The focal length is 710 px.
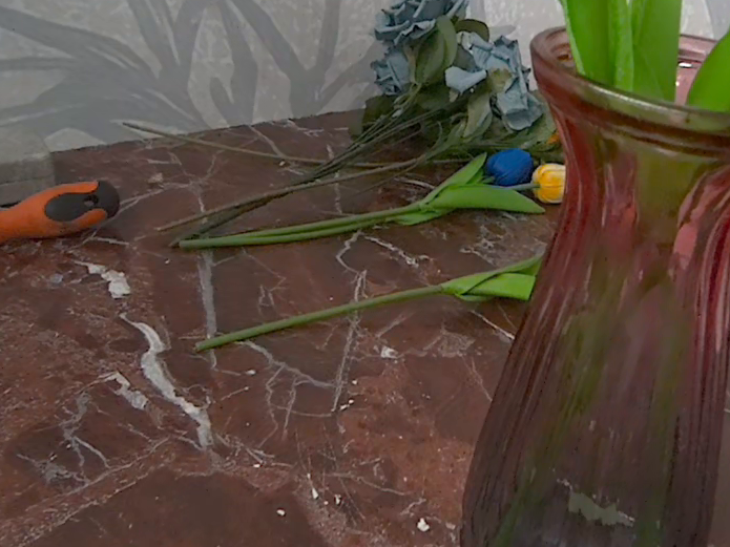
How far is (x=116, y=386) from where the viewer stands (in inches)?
16.38

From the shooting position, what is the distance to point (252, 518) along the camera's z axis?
345 millimetres

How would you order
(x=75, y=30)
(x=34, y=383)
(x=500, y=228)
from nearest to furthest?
(x=34, y=383), (x=500, y=228), (x=75, y=30)

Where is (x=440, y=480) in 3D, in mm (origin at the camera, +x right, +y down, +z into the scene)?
(41, 96, 360)

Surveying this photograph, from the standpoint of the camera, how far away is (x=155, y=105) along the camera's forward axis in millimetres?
781

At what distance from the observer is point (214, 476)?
0.36 meters

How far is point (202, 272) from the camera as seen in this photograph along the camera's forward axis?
51.4 centimetres

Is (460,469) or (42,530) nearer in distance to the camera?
(42,530)

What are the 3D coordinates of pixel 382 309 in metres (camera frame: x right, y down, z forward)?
(0.016, 0.021, 0.484)

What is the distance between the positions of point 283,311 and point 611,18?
0.33 m

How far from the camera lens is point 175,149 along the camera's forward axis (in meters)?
0.68

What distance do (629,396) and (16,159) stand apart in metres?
0.49

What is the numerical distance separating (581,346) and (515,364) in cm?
3.8

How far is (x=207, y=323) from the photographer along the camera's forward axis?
466 mm

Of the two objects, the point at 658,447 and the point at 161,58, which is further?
the point at 161,58

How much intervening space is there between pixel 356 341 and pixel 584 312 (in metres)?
0.24

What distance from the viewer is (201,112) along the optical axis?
0.81 m

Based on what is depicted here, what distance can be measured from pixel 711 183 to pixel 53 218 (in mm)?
461

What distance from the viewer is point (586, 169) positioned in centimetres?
20.3

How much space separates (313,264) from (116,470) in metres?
0.20

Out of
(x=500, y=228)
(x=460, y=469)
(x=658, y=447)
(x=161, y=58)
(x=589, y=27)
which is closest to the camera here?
(x=589, y=27)

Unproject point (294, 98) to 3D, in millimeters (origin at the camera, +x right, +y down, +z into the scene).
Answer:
(-76, -196, 858)

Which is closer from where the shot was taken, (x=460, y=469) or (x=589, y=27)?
(x=589, y=27)
